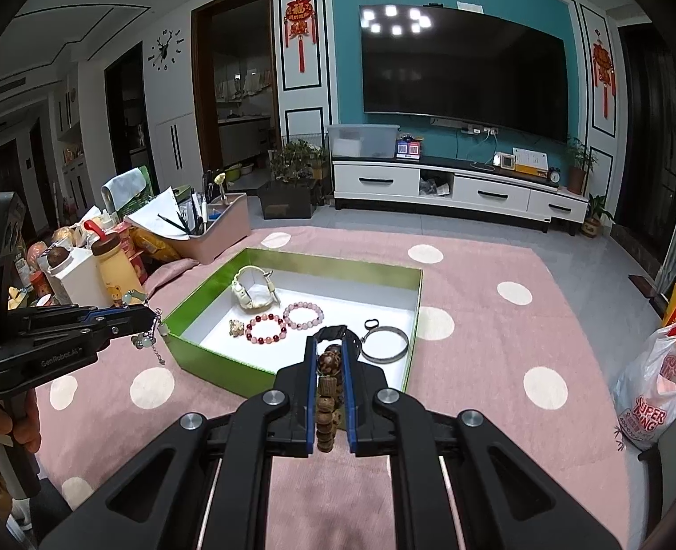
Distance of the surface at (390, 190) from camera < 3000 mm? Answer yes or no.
Yes
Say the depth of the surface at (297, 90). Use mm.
1792 mm
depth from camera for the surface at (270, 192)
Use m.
1.826 m
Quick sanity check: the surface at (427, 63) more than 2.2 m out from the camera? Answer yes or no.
No
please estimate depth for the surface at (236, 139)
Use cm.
288.8 cm
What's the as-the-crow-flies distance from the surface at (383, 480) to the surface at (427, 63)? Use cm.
219.2 cm
